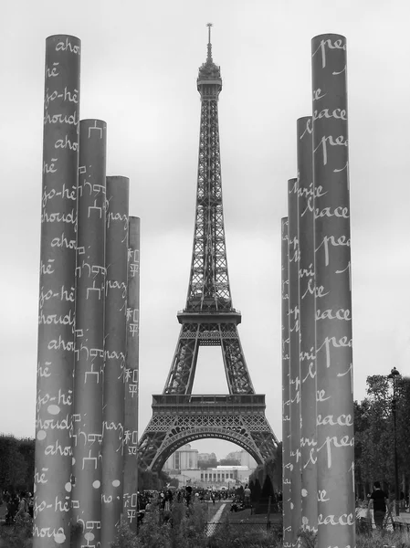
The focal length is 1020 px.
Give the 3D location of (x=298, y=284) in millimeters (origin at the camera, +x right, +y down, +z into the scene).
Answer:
(2019, 228, 22094)

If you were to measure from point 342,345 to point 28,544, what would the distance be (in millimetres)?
8174

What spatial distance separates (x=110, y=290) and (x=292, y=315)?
4097mm

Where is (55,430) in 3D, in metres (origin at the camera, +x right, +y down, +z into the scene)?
(-2.48, 2.59, 16.88)

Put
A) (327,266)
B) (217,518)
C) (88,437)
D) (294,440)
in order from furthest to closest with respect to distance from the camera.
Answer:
(217,518), (294,440), (88,437), (327,266)

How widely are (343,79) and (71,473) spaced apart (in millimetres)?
8588

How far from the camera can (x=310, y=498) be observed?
19.3 meters

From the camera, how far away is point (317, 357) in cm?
1508

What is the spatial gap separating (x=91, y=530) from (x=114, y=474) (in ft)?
7.70

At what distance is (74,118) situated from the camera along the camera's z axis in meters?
18.0

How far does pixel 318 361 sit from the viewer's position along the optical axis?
1510 cm

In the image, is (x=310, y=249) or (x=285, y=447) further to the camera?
(x=285, y=447)

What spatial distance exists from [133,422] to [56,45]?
11.9 metres

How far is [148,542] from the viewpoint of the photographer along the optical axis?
744 inches

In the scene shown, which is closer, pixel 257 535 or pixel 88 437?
pixel 88 437

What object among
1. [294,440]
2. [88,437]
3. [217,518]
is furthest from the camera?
[217,518]

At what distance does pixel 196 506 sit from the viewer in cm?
2617

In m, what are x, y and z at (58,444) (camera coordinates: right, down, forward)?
(-2.41, 2.81, 16.83)

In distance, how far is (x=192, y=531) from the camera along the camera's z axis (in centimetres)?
2378

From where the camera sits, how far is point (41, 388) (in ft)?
55.7

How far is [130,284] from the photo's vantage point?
26594 mm

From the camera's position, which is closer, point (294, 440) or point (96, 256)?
point (96, 256)

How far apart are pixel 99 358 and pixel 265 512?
98.2 feet
